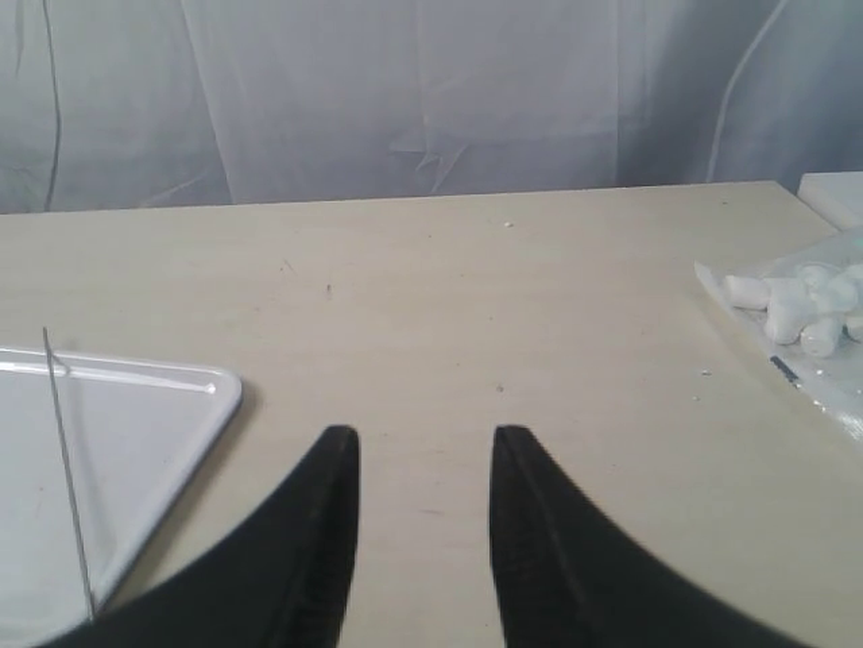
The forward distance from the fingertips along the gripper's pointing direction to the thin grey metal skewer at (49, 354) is 322 mm.
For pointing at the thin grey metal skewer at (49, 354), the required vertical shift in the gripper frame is down.
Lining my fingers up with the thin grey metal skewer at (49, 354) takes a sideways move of 259 mm to the left.
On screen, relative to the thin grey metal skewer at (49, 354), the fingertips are lower.
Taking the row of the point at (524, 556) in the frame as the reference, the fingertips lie above it.
